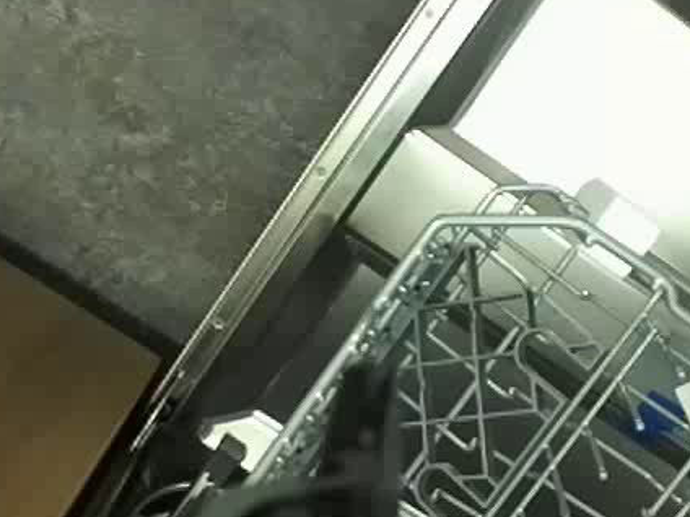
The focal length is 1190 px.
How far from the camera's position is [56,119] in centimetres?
127.5

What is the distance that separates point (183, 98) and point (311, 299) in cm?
36.2

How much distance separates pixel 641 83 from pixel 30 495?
57.9 centimetres

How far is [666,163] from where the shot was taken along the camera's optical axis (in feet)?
3.297

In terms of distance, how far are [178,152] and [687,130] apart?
0.543 metres

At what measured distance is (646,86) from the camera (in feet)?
3.262

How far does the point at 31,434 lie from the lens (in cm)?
92.1

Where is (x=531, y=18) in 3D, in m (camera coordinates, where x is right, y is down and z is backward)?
(0.156, -0.200, -0.984)

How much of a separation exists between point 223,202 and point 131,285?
135 mm

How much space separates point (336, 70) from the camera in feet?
4.109

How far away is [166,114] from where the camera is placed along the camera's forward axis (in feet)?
4.165

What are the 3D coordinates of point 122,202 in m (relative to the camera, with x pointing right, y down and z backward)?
(-0.230, -0.059, -1.291)

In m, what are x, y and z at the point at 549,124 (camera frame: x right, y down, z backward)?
(0.176, -0.115, -1.011)

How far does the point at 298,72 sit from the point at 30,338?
390mm

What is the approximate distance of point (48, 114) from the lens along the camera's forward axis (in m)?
1.274

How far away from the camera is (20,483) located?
2.789 ft

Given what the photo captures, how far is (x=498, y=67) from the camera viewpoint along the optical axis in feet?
3.282
